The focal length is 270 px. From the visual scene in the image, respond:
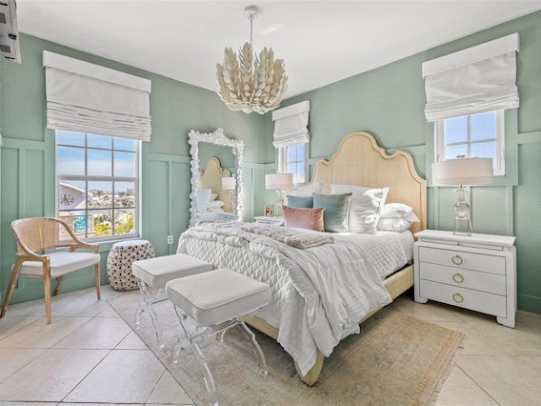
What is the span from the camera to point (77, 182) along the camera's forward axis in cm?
309

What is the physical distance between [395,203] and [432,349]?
1.66 meters

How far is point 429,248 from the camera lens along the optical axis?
8.56 ft

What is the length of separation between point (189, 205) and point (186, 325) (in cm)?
203

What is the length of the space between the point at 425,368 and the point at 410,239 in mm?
1436

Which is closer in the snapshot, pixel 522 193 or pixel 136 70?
pixel 522 193

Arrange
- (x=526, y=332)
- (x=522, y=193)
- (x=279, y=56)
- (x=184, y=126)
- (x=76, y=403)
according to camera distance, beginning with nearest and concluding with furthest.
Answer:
1. (x=76, y=403)
2. (x=526, y=332)
3. (x=522, y=193)
4. (x=279, y=56)
5. (x=184, y=126)

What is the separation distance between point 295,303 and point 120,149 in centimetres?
300

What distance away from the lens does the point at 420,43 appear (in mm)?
2964

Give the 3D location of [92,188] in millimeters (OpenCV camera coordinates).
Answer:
(-2106, -174, 3206)

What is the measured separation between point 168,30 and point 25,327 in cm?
293

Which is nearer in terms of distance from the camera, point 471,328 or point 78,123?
point 471,328

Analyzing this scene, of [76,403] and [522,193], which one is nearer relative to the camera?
[76,403]

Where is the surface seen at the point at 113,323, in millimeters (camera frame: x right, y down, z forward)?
(-1314, 1010, 2270)

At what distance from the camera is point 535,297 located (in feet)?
8.16

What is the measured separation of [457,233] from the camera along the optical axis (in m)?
2.61

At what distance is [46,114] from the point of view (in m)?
2.85

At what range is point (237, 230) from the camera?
7.46 ft

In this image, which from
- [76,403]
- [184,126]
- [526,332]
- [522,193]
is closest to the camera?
[76,403]

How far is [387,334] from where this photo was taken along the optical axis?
6.93ft

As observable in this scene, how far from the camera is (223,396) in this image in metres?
1.46

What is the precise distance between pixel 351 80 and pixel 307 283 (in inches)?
125

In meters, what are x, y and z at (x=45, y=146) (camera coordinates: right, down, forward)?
(-2.37, -0.60, 2.84)
